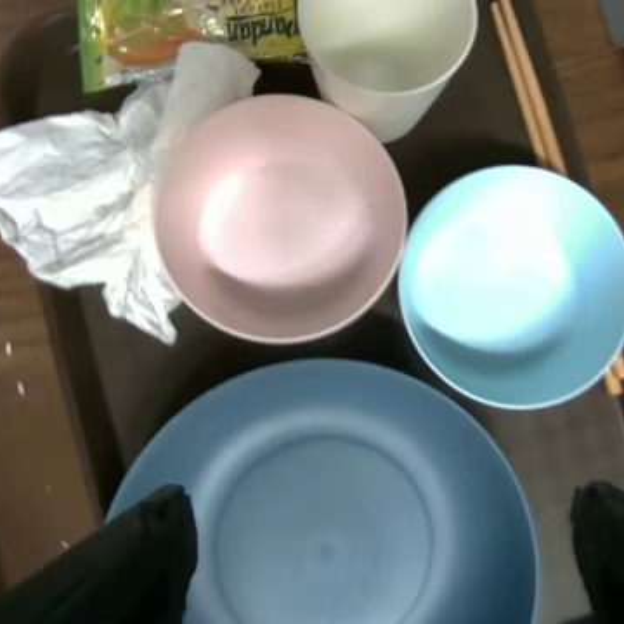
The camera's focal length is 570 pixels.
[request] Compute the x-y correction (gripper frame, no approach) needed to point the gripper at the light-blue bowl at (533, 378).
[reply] Right: 8.2 cm; down: 9.1 cm.
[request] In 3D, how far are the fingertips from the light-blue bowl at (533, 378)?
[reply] 22.0 cm.
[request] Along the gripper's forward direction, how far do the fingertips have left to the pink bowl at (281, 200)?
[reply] 23.8 cm.
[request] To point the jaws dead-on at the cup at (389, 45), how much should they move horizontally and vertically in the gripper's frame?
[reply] Right: 0.5 cm; up: 6.9 cm.
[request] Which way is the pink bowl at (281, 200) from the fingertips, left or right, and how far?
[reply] Left: 5.5 cm.
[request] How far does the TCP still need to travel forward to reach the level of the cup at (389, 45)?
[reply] 22.0 cm.
